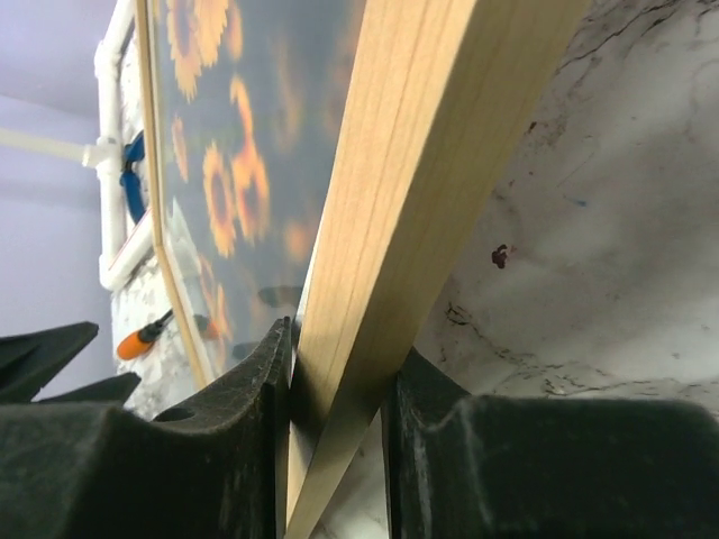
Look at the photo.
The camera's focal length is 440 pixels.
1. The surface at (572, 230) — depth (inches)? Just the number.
6
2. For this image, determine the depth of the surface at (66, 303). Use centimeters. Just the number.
69
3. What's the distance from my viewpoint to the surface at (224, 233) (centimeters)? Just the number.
22
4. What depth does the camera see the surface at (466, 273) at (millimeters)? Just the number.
194
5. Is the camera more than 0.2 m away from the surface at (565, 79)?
no
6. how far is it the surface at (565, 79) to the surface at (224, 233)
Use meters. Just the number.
0.16
